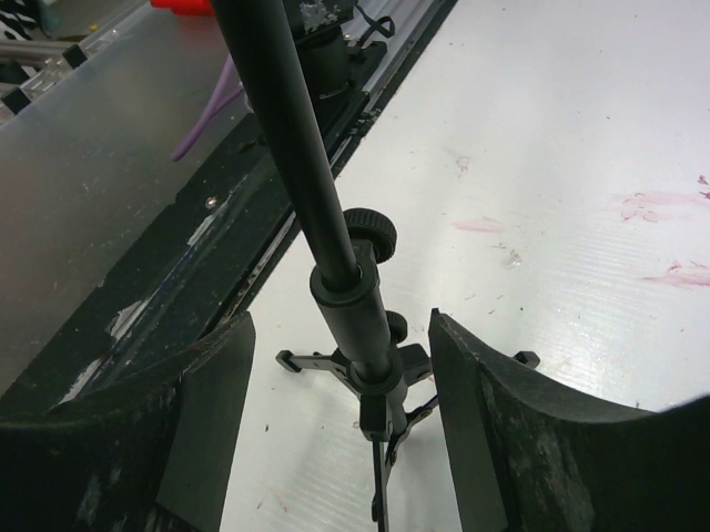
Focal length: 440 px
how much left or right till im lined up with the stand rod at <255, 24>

Left 1.0 cm

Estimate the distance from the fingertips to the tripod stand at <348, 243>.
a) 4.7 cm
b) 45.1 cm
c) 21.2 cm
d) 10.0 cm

a) 4.7 cm

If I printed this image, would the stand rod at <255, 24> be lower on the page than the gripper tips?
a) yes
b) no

b) no

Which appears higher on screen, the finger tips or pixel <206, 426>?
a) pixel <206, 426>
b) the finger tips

b) the finger tips

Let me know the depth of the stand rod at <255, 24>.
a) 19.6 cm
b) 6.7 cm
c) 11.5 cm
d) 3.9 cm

b) 6.7 cm

